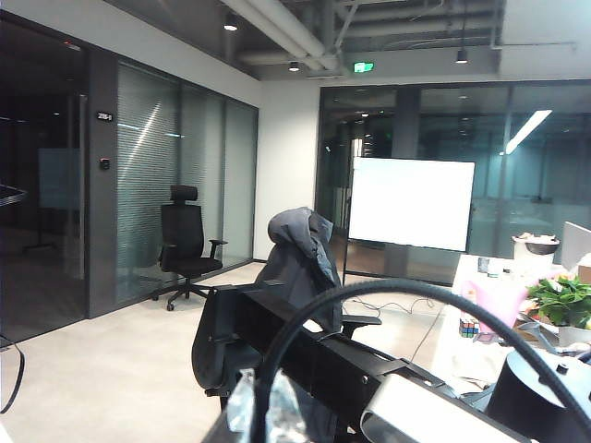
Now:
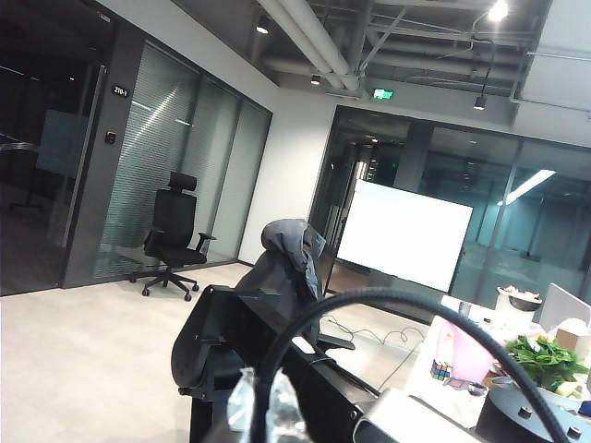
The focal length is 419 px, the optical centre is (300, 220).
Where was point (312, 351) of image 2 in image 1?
[320, 330]
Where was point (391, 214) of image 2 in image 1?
[394, 185]
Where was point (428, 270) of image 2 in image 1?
[441, 233]
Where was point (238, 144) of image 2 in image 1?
[231, 146]
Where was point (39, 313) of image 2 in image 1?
[71, 346]
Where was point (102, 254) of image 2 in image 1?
[120, 278]
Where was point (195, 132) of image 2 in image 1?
[186, 142]
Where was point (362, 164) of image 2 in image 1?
[357, 141]
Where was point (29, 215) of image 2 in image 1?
[42, 255]
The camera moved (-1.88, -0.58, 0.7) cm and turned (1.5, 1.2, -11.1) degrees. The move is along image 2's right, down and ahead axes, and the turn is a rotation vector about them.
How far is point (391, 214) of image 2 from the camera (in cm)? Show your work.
Match in image 1: (394, 185)
Lens distortion: small
With the camera's turn undone = (394, 185) rotated by (-1.5, -1.2, 11.1) degrees = (389, 214)
Disparity in x = 389 - 391 = -2 px, too small to triangulate
Estimated depth ~ 300.9 cm
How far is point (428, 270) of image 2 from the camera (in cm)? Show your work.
Match in image 1: (441, 233)
Lens distortion: small
With the camera's turn undone = (441, 233) rotated by (-1.5, -1.2, 11.1) degrees = (425, 270)
Disparity in x = 425 - 428 = -3 px, too small to triangulate
Estimated depth ~ 290.6 cm
